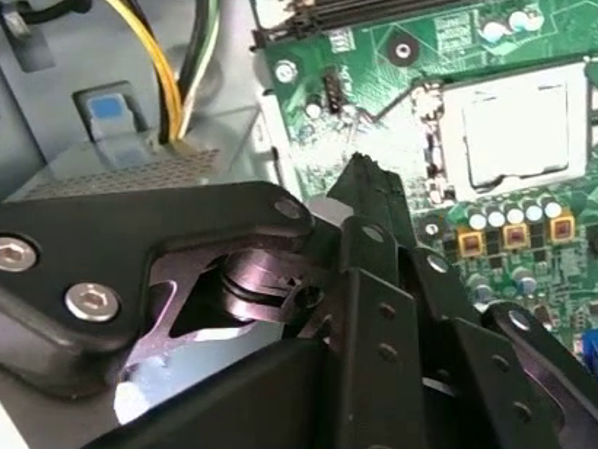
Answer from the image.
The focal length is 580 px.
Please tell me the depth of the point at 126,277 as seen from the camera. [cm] 8.0 cm
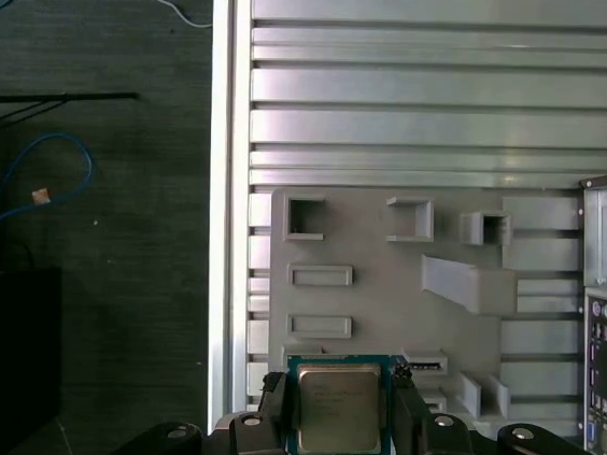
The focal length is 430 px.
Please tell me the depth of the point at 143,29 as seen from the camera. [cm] 127.1 cm
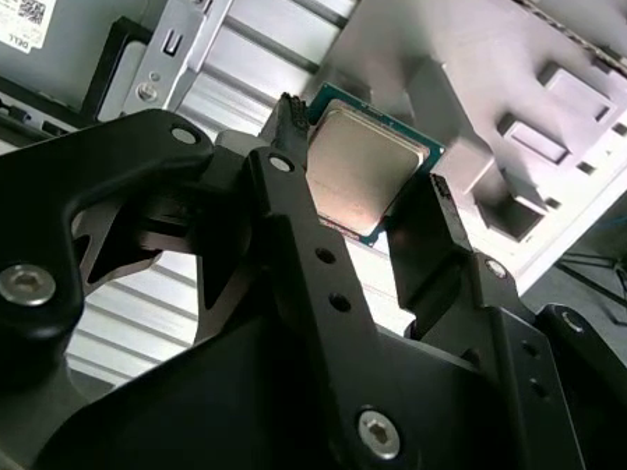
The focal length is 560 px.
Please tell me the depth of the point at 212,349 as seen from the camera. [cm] 7.3 cm
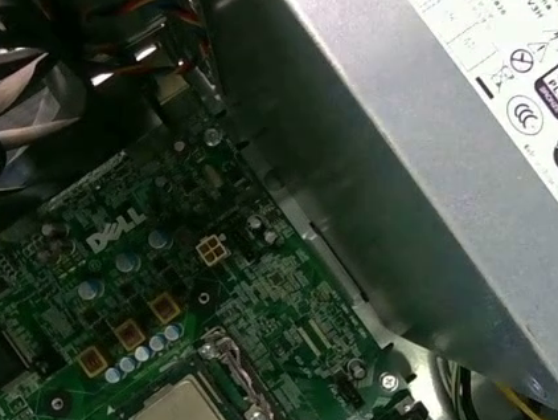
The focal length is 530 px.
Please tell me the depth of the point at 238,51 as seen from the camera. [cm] 15.3 cm
